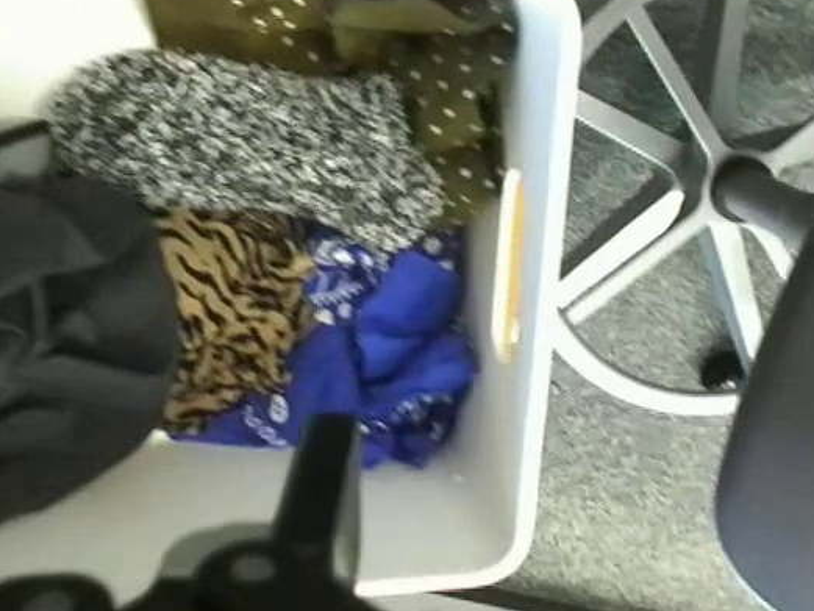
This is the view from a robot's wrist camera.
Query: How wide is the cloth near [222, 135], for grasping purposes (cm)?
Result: approximately 7.5 cm
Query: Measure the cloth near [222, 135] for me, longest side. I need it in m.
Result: approximately 0.194 m
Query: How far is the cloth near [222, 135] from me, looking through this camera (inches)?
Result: approximately 22.7 in
